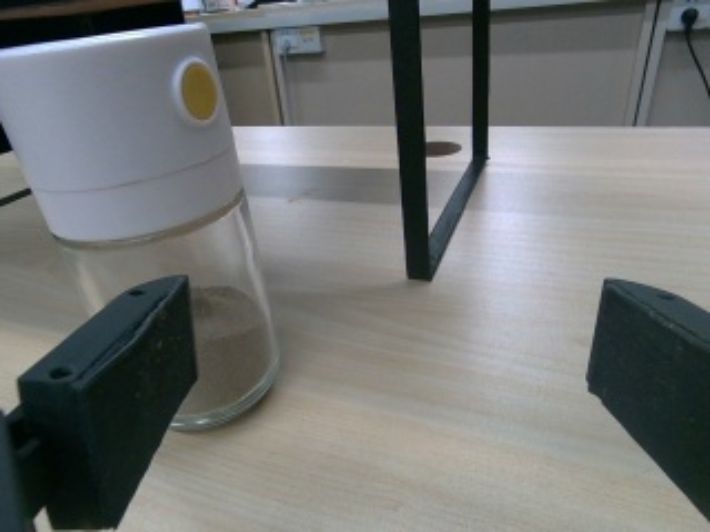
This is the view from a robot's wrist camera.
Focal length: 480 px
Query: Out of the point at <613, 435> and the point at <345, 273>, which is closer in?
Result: the point at <613, 435>
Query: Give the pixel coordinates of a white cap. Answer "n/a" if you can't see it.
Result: <151, 211>
